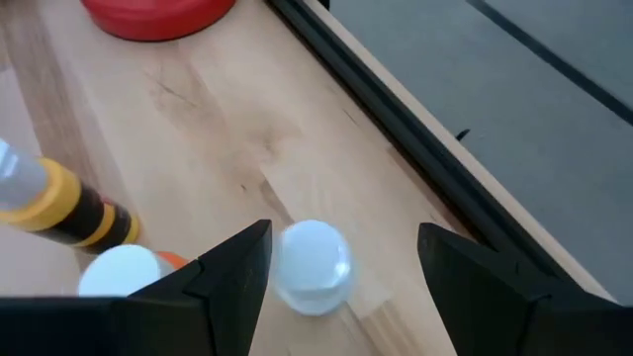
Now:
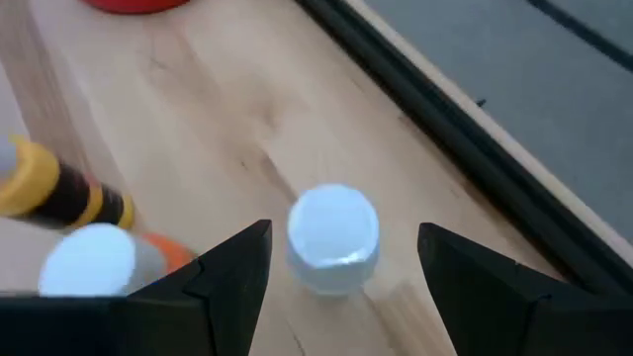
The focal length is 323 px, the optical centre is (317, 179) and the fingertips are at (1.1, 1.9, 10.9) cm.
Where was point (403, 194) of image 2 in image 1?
[389, 221]
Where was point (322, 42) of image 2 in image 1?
[318, 73]
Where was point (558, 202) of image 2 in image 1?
[530, 236]
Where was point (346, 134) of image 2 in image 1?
[339, 163]
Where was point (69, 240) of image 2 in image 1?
[101, 259]
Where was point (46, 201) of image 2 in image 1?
[66, 217]
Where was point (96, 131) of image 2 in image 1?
[107, 149]
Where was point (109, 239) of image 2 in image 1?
[134, 258]
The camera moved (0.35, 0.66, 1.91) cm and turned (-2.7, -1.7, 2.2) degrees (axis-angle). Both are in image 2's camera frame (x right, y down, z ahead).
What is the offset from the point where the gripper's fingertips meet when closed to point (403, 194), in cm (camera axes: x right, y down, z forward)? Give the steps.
Match in image 1: (389, 221)
Lens distortion: small
Corrected for the turn = (389, 221) rotated by (2.7, 1.7, -2.2) degrees = (400, 203)
Shift in y = 203 - 194 = 9 px, too small to triangulate
Depth ≈ 19.9 cm
Right of the camera = (x - centre x) × depth / focal length = (403 - 317) × 19.9 / 323 = 5.3 cm
Down from the camera = (y - centre y) × depth / focal length = (194 - 179) × 19.9 / 323 = 0.9 cm
Offset = (right, down, depth) - fingertips = (5.3, 0.9, 19.9) - (1.1, 1.9, 10.9) = (4.2, -1.0, 9.0) cm
Between the fingers? no
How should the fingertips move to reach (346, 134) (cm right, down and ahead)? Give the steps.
Match in image 1: (339, 163)
Lens distortion: small, but the point shifts too little to triangulate reliably
Depth ≈ 21.8 cm
Right of the camera = (x - centre x) × depth / focal length = (346 - 317) × 21.8 / 323 = 2.0 cm
Down from the camera = (y - centre y) × depth / focal length = (134 - 179) × 21.8 / 323 = -3.0 cm
Offset = (right, down, depth) - fingertips = (2.0, -3.0, 21.8) - (1.1, 1.9, 10.9) = (0.9, -4.9, 10.9) cm
Between the fingers? no
